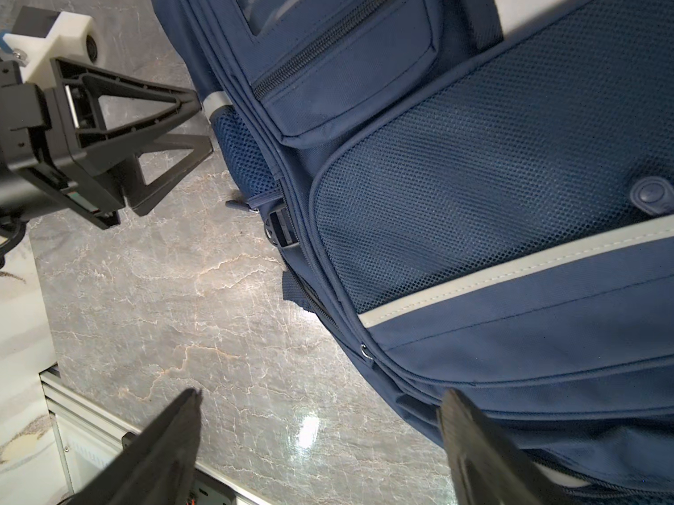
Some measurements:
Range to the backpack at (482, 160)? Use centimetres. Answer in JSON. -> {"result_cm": 14.7}
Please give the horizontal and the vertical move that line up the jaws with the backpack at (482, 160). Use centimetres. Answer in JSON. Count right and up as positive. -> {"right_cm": 8.1, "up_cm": 5.4}
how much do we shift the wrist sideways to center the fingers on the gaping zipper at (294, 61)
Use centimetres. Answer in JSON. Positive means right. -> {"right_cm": -1.2}
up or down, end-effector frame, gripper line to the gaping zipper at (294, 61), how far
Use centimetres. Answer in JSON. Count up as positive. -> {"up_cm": 9.5}
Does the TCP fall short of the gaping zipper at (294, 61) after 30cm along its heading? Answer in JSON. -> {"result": false}
